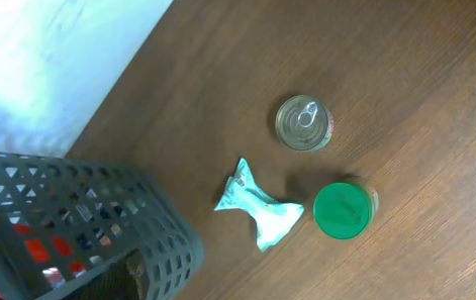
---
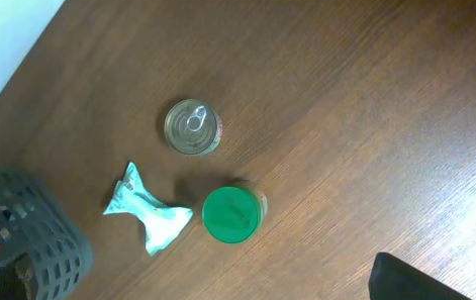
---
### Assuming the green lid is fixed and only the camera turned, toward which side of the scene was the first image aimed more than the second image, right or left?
left

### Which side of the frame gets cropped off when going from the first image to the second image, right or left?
left

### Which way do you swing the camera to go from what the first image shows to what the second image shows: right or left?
right

